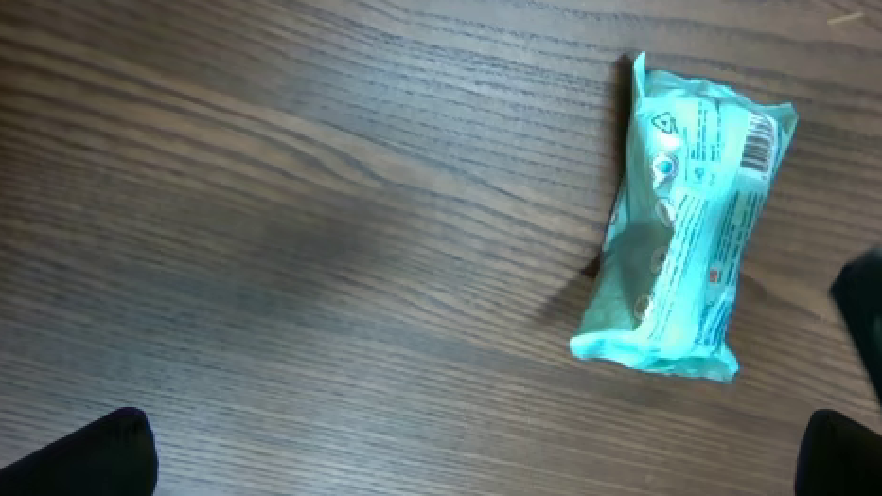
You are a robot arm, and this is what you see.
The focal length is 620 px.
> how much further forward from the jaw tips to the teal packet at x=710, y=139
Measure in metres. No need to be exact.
~0.16 m
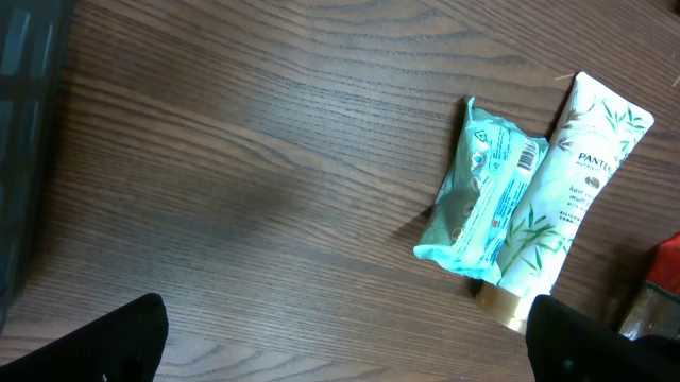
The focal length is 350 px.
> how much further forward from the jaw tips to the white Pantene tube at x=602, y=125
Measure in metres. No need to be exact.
~0.20 m
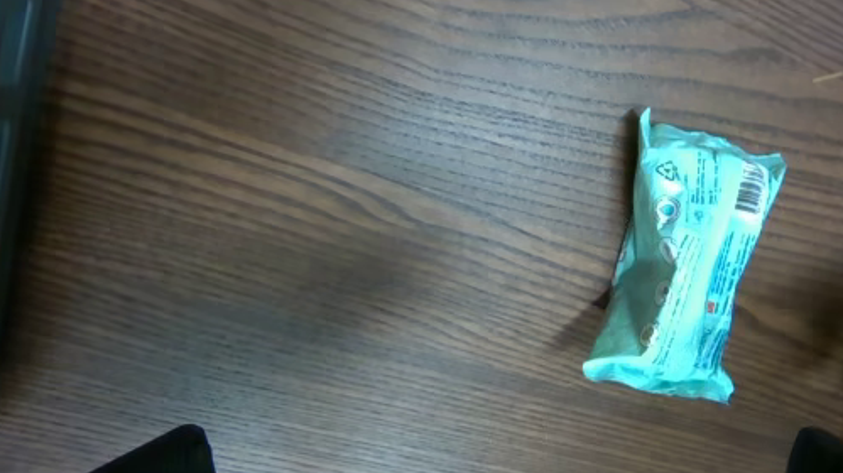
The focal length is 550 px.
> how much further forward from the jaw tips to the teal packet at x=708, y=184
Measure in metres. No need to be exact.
~0.16 m
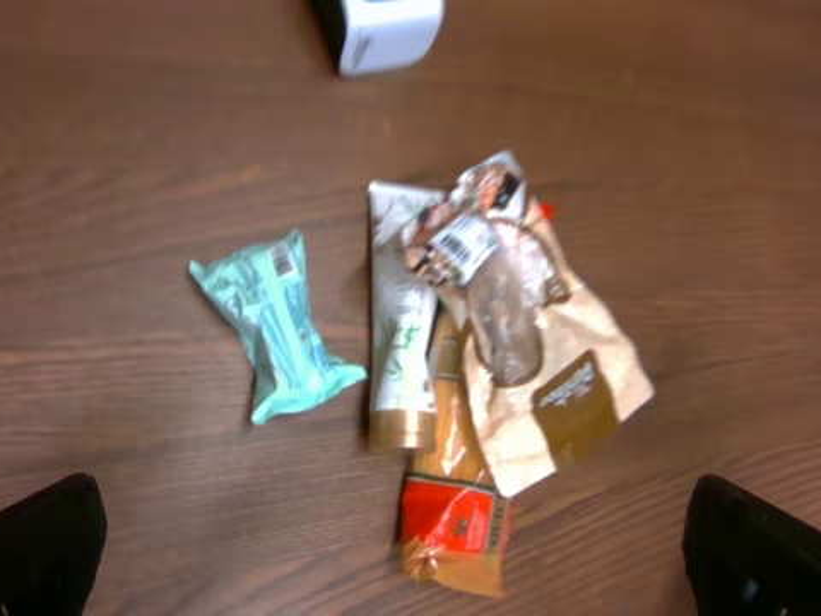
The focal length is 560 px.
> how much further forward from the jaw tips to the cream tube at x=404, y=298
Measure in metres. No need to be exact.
~0.30 m
